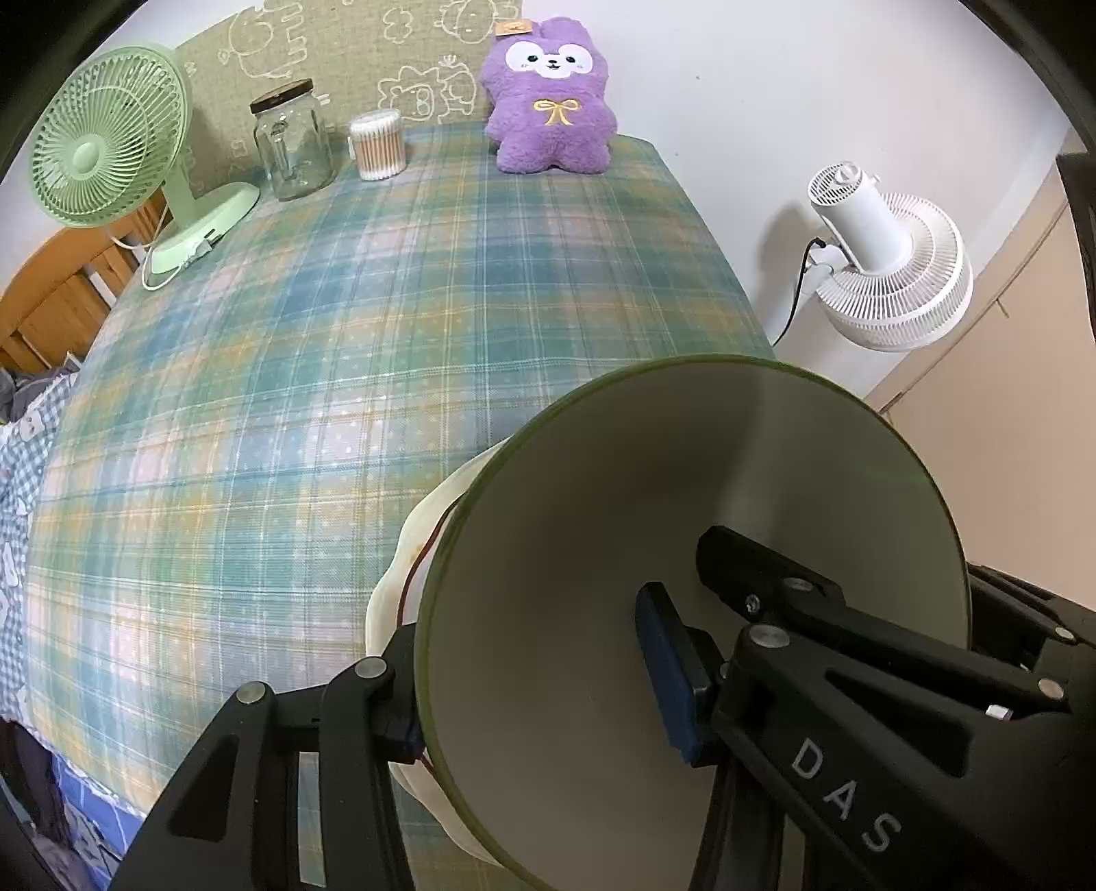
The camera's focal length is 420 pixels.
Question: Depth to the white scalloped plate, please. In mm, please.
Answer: approximately 147 mm

